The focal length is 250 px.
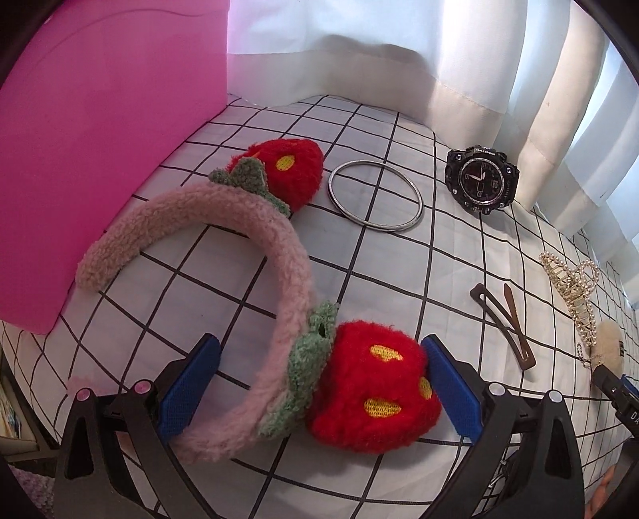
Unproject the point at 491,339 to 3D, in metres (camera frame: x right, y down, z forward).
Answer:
(0.108, 0.046, 0.122)

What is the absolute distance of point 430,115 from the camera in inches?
8.63

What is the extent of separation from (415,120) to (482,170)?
0.141 metres

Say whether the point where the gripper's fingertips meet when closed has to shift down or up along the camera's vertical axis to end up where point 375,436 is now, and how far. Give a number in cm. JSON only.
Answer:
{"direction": "down", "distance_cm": 2.7}

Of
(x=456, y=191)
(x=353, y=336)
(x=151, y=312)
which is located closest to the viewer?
(x=353, y=336)

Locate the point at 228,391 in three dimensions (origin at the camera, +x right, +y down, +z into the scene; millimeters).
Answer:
(-44, 60, 101)

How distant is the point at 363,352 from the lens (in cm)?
8.6

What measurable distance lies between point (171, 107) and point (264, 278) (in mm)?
167

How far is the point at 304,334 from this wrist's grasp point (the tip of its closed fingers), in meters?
0.046

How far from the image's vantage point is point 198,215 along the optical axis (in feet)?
0.428

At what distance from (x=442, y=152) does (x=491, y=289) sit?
0.154 m

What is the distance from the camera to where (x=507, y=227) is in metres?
0.170

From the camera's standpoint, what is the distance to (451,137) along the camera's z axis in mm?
209

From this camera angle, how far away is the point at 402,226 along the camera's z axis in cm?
15.5

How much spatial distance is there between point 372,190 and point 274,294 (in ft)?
0.339

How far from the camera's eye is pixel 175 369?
0.074 meters

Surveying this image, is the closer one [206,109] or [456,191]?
[456,191]

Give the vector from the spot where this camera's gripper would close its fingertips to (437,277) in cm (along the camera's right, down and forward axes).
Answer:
(7.3, -2.8, 0.9)

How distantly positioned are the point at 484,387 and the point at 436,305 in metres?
0.071

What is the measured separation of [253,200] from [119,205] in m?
0.127

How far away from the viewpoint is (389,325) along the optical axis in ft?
0.405

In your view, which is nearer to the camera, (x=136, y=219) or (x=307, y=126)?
(x=136, y=219)

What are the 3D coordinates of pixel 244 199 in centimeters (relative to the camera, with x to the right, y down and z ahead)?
(-3.8, -3.4, 11.5)

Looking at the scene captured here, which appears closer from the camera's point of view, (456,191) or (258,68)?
(456,191)

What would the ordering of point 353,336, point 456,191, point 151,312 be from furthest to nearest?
point 456,191 → point 151,312 → point 353,336

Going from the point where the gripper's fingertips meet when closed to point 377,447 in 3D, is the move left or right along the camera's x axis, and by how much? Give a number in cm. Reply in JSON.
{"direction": "right", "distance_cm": 2.2}

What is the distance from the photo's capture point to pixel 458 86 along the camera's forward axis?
0.514 feet
